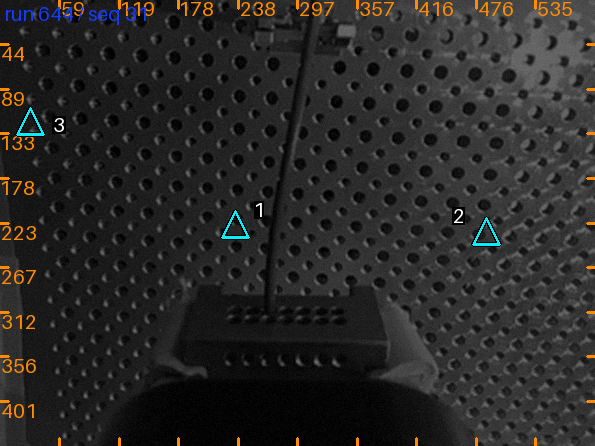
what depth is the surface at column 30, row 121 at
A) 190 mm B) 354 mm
B) 354 mm
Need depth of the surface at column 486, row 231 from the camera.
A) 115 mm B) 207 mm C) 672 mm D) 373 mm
D) 373 mm
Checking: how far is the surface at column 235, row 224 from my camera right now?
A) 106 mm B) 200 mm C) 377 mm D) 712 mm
C) 377 mm
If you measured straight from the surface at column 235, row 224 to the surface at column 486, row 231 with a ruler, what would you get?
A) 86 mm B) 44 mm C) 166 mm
C) 166 mm
